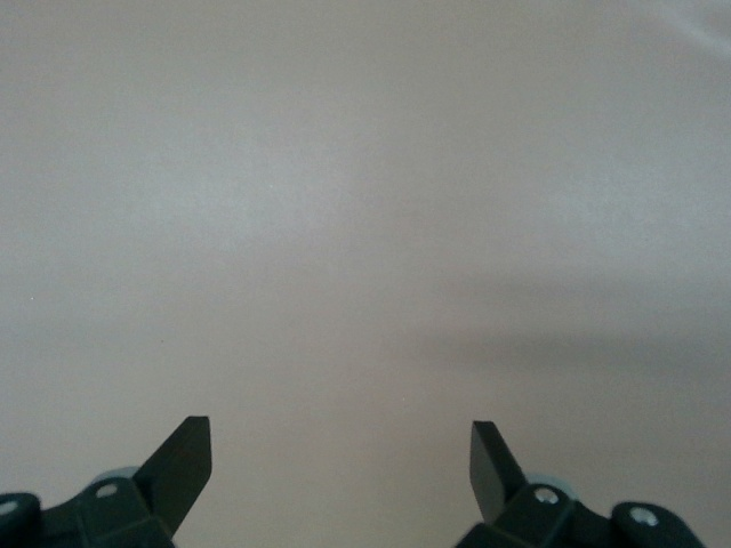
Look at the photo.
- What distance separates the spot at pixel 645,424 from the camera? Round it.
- 24in or so.
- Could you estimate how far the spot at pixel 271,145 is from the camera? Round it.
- 24in from the camera.
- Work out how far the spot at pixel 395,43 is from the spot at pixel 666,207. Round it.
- ~17in
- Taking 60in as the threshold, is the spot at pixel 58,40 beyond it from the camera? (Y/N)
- N.
